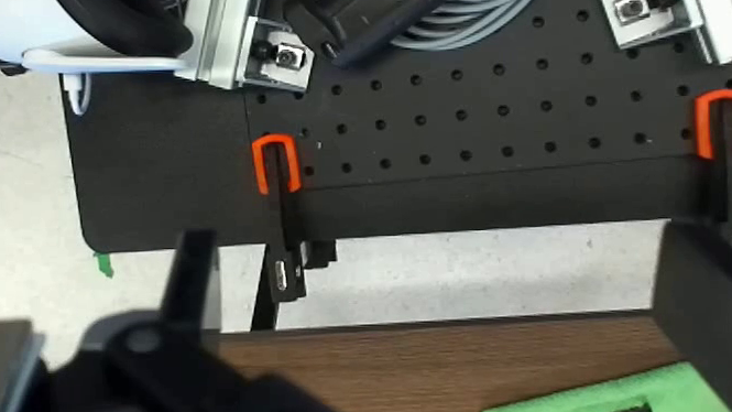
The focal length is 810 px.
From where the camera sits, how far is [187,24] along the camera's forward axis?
1.635ft

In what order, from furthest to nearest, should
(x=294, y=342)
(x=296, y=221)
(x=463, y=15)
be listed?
1. (x=294, y=342)
2. (x=296, y=221)
3. (x=463, y=15)

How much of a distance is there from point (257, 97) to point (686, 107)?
0.887ft

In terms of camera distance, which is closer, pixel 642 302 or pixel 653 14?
pixel 653 14

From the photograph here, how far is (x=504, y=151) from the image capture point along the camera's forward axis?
527 millimetres

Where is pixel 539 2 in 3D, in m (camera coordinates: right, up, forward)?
(0.106, 0.125, 0.499)

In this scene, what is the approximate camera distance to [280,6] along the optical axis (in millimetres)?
526

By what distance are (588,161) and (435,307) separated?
865mm

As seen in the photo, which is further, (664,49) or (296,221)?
(296,221)

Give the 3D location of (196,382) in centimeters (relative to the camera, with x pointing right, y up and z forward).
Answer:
(-2.2, -2.3, 10.3)

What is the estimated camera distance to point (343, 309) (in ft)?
4.54

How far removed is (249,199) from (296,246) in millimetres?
59

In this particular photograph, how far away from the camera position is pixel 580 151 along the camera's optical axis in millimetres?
513

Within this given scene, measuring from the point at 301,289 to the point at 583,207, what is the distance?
0.19 m

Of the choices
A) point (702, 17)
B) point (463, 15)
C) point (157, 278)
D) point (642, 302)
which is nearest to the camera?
point (702, 17)

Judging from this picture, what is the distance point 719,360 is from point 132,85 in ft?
1.61

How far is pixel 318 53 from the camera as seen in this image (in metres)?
0.53

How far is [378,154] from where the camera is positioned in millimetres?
536

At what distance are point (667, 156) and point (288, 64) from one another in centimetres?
24.3

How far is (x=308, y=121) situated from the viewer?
54.1 centimetres

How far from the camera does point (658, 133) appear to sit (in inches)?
19.81

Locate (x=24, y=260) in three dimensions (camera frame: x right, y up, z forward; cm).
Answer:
(-65.0, -10.4, 150.2)

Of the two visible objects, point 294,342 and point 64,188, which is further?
point 64,188
